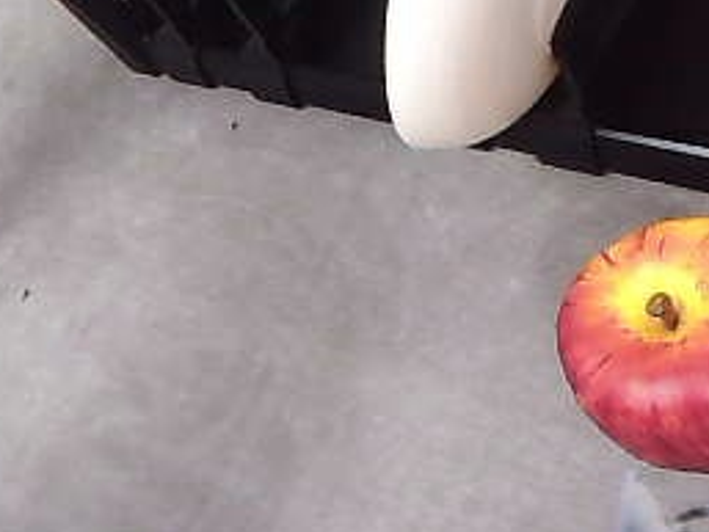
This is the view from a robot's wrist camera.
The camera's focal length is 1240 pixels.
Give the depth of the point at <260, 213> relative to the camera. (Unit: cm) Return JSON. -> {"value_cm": 51.3}
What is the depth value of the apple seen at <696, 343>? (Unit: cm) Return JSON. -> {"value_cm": 35.1}
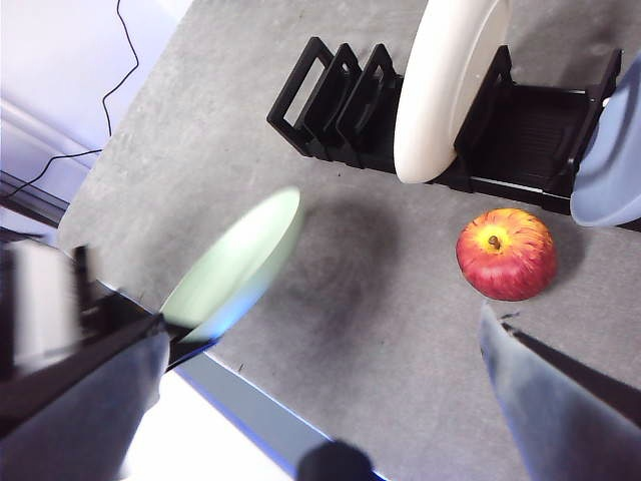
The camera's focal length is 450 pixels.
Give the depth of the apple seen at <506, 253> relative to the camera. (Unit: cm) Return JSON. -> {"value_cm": 33.9}
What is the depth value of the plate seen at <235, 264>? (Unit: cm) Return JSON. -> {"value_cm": 46.0}
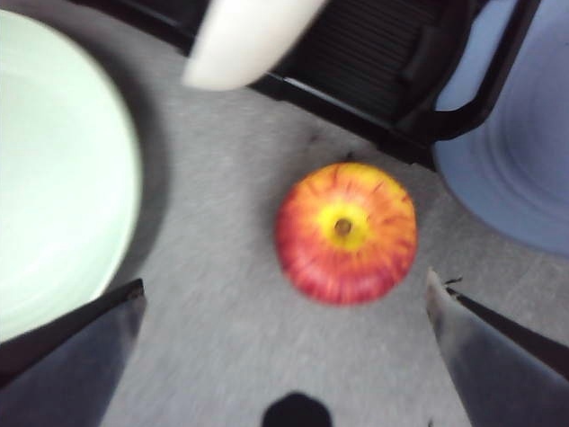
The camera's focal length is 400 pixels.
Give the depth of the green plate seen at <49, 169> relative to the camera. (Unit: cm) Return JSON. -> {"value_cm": 24.1}
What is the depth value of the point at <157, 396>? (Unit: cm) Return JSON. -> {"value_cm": 23.4}
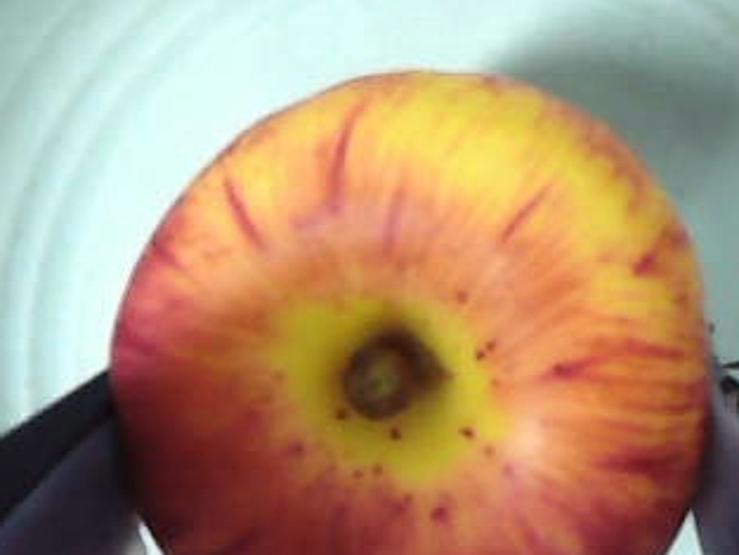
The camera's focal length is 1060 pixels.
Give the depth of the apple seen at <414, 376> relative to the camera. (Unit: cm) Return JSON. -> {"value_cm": 11.2}
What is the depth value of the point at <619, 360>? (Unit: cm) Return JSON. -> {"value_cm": 10.7}
